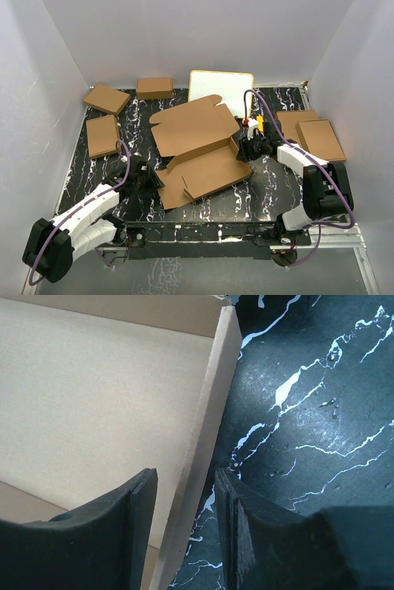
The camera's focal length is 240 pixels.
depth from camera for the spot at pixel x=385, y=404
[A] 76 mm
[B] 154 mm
B
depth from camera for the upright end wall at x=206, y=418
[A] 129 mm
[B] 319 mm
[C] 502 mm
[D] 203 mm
A
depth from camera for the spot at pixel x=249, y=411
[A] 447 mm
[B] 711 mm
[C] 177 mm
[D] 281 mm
C
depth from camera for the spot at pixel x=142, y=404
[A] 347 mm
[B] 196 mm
B
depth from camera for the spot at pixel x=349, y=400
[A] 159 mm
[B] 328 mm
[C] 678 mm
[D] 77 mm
A
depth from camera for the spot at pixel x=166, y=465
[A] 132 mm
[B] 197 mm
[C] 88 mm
B
